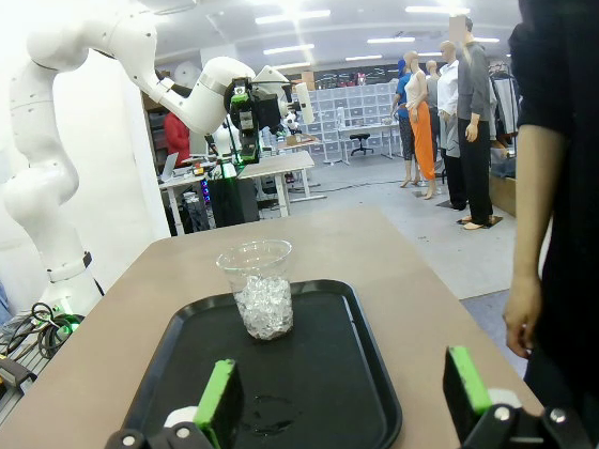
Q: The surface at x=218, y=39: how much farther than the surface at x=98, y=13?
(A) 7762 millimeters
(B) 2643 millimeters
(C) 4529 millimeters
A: (C) 4529 millimeters
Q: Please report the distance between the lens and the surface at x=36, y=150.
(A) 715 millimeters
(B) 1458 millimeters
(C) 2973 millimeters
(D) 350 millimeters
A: (A) 715 millimeters
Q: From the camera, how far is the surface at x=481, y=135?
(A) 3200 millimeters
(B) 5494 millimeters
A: (A) 3200 millimeters
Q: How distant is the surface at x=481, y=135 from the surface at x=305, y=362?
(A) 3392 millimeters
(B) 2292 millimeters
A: (A) 3392 millimeters
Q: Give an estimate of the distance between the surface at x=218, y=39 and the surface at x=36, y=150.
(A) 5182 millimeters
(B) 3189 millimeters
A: (A) 5182 millimeters
